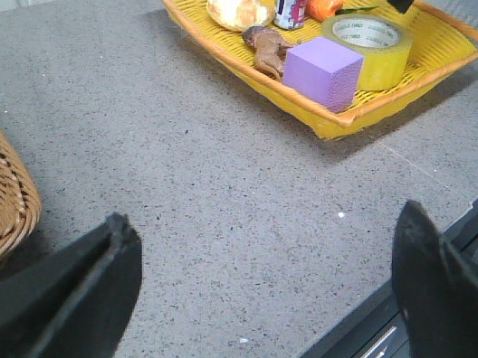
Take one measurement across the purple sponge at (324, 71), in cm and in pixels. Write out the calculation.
Actual size ≈ 8.5 cm
Endpoints: (287, 53), (356, 88)
Apparent size = √((356 − 287)² + (88 − 53)²) = 77 px
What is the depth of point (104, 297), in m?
0.09
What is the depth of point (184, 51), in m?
0.59
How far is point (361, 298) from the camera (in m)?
0.33
